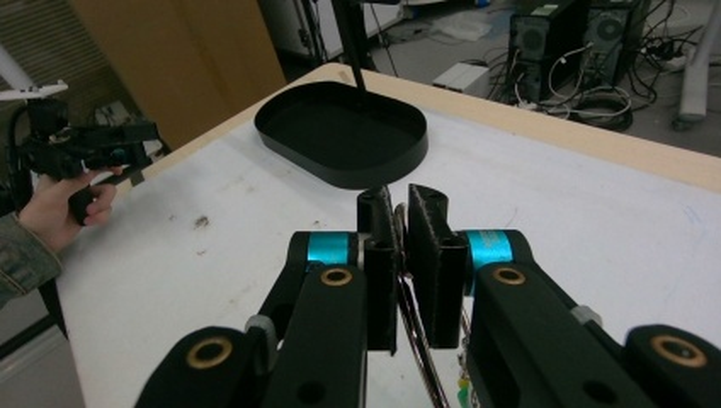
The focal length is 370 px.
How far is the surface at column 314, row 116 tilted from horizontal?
2 degrees
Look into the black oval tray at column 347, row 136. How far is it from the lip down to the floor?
2.7cm
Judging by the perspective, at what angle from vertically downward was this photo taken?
48 degrees
